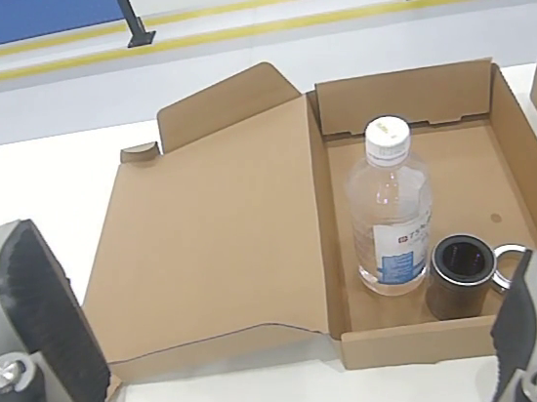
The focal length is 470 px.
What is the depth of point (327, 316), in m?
0.37
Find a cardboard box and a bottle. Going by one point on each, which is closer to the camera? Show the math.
Cardboard box: pixel (225, 251), depth ≈ 46.1 cm
Bottle: pixel (390, 186), depth ≈ 33.9 cm
Compare the depths: 33.9 < 46.1
Answer: bottle
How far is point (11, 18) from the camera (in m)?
2.52
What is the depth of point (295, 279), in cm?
40.4
